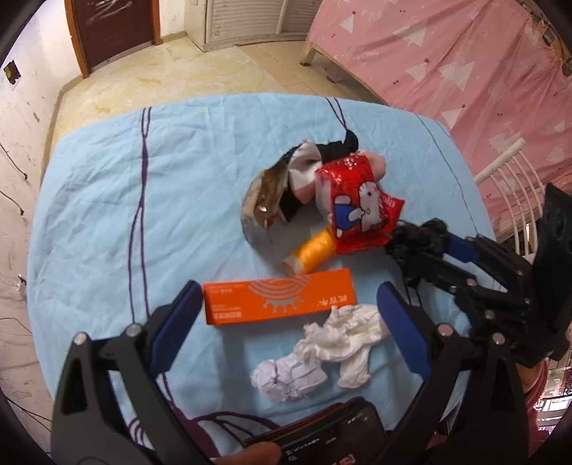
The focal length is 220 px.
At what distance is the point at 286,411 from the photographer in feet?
0.36

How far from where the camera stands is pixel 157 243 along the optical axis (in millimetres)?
133

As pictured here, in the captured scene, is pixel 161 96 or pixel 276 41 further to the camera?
pixel 276 41

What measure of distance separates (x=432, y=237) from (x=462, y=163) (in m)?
0.25

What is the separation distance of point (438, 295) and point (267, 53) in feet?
6.86

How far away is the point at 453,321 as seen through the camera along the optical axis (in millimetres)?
160

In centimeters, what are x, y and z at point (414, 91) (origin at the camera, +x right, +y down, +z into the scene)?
(74.4, -80.1, 97.7)

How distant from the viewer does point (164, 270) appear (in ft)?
0.42

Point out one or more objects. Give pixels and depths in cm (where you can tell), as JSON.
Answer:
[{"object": "orange thread spool", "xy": [311, 256]}, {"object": "red Hello Kitty wrapper", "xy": [361, 204], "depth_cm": 12.7}, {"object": "crumpled white tissues", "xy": [321, 353], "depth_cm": 10.7}, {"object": "orange box", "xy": [279, 300], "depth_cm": 11.8}, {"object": "blue bedsheet", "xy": [107, 214], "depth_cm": 12.8}]

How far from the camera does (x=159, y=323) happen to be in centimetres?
7.1

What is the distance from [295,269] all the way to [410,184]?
164 mm

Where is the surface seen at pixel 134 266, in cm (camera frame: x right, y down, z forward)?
(-10.7, 2.8, 12.3)

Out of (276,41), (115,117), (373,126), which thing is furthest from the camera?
(276,41)

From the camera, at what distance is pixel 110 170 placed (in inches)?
5.46

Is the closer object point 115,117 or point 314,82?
point 115,117

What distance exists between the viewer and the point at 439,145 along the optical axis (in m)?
0.26

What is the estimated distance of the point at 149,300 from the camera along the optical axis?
118 mm

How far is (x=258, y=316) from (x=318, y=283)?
0.04 m
